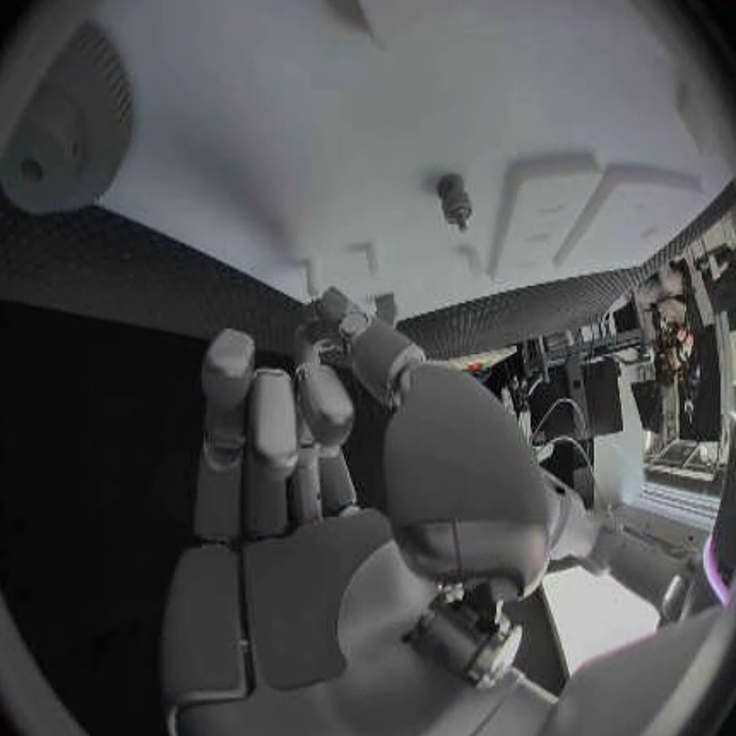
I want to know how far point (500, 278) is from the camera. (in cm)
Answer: 19.8 cm.
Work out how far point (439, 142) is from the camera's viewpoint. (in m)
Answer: 0.076 m.
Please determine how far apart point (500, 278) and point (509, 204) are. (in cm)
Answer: 10.9 cm.
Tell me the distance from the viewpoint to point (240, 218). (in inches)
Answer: 3.7 in.
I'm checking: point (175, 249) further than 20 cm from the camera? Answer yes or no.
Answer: No.
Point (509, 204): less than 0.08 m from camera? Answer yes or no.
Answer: No.
